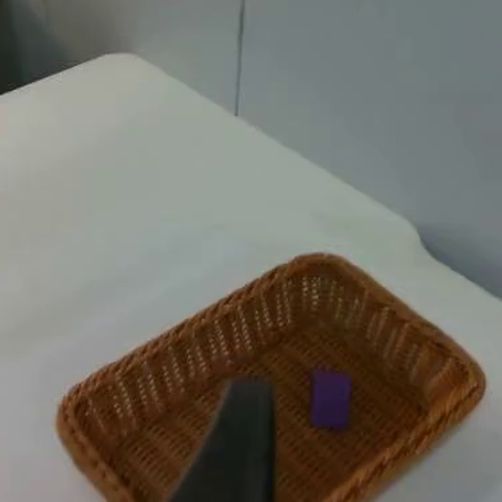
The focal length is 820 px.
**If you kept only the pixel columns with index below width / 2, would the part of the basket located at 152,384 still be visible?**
yes

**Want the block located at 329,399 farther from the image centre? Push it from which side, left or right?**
left

